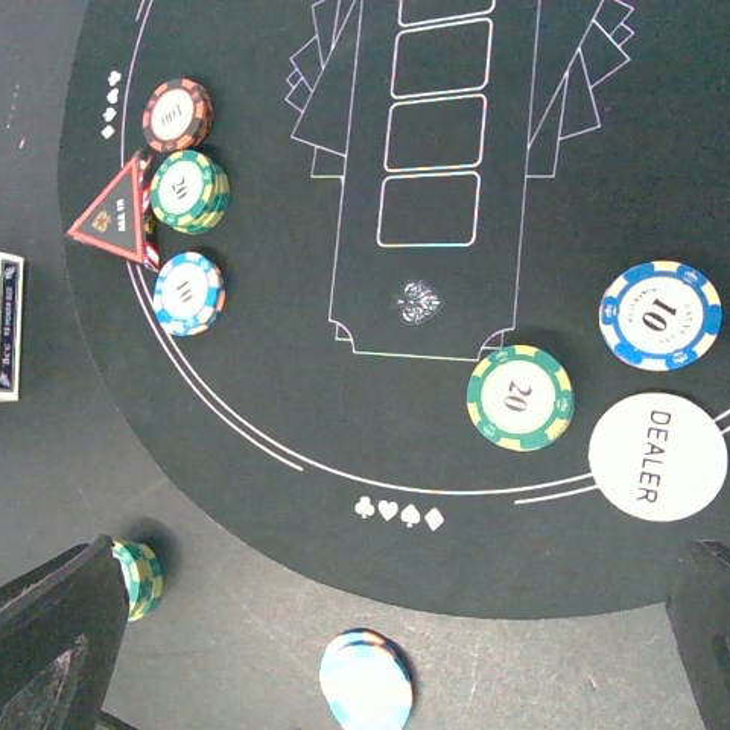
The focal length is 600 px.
Projected onto the approach axis, the distance from the fingertips to the blue chip at pixel (x=662, y=307) comes to 13.2 centimetres.
Projected onto the approach axis, the distance from the fingertips to the green chip at pixel (x=519, y=388) comes to 13.0 centimetres.
With the gripper as reference, the blue chip at pixel (x=662, y=307) sits to the right.
